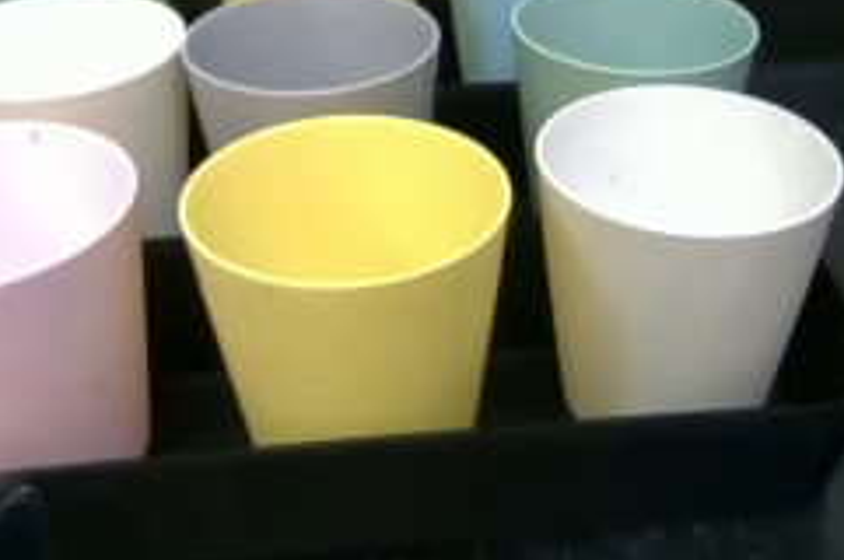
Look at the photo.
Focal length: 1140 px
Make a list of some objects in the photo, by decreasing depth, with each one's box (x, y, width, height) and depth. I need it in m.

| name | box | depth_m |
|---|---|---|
| yellow cup | [179, 116, 332, 328] | 0.305 |
| white cup | [532, 88, 312, 332] | 0.255 |

